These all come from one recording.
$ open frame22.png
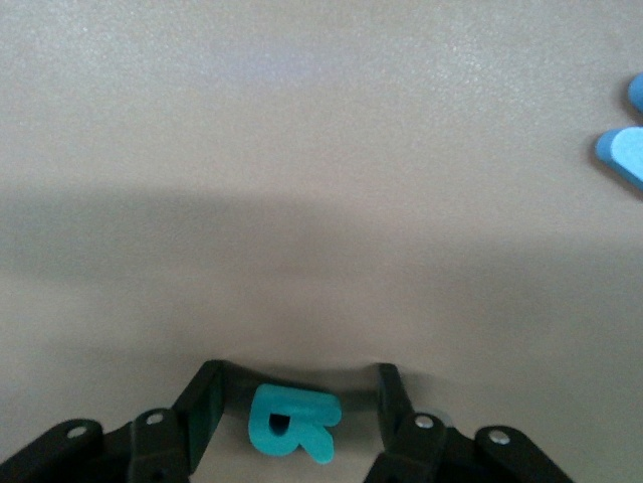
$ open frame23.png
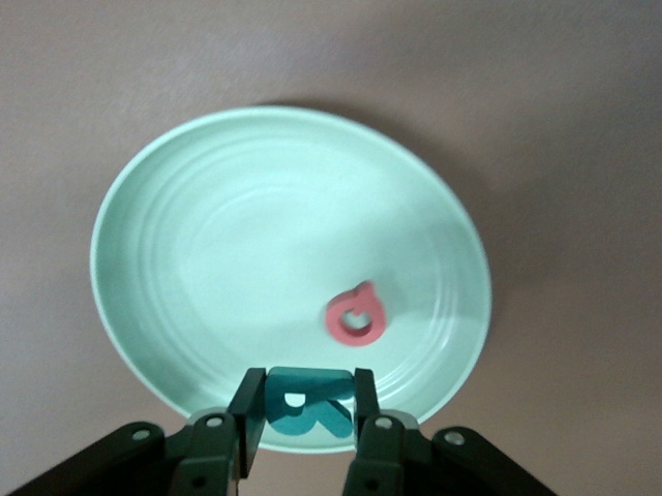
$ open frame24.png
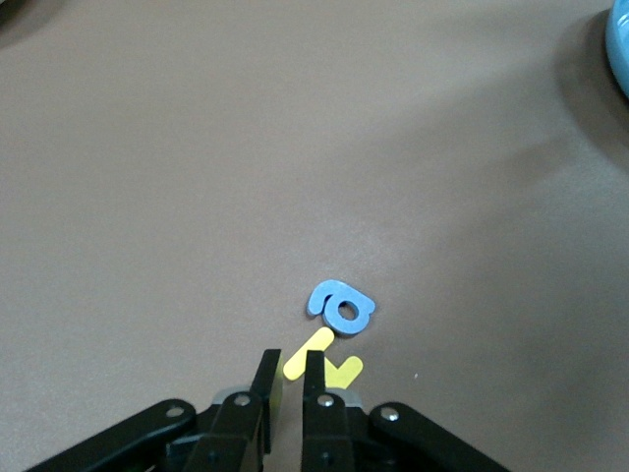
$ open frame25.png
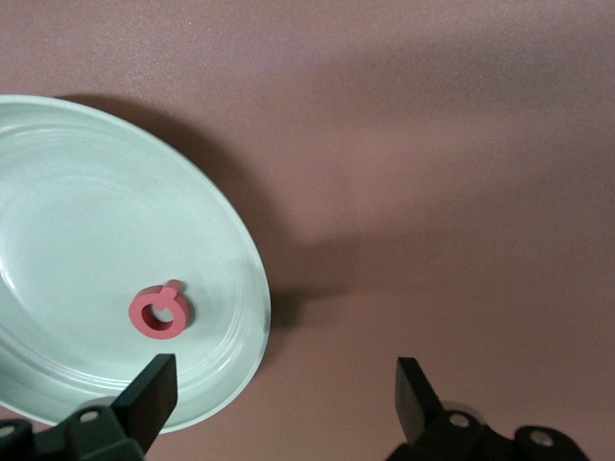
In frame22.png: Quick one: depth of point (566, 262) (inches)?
Around 5.4 inches.
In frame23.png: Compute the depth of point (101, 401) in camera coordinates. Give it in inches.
11.1 inches or so.
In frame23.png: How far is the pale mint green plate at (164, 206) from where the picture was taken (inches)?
Estimated at 8.1 inches.
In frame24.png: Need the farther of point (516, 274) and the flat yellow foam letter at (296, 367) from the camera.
Point (516, 274).
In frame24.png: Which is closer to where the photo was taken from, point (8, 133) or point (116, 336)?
Point (116, 336) sits closer.
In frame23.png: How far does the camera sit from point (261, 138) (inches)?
Close to 7.2 inches.
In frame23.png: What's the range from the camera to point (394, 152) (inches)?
Looks like 6.3 inches.
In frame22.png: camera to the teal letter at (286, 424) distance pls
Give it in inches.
It's about 5.9 inches away.
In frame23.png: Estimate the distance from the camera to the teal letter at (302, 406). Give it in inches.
Around 5.9 inches.
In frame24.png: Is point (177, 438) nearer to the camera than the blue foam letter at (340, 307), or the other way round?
Point (177, 438), it seems.
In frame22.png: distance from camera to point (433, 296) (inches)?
Approximately 5.6 inches.
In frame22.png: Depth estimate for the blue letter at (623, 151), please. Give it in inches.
I'd estimate 4.8 inches.
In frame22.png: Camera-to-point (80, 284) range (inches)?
5.6 inches or so.
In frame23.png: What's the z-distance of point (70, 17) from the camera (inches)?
Somewhere near 7.0 inches.
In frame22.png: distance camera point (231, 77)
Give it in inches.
I'd estimate 4.9 inches.
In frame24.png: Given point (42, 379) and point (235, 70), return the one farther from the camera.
That would be point (235, 70).
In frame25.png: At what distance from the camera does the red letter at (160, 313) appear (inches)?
Around 8.6 inches.
